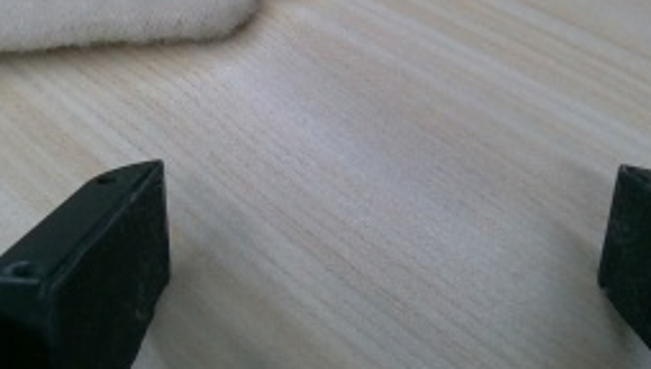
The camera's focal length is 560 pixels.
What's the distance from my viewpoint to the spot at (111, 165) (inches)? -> 4.5in
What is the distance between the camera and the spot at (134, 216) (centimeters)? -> 7.6cm
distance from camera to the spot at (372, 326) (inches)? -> 4.0in
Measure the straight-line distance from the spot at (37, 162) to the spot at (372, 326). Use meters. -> 0.075m
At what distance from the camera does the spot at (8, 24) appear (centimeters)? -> 12.3cm
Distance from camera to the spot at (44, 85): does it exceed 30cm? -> No
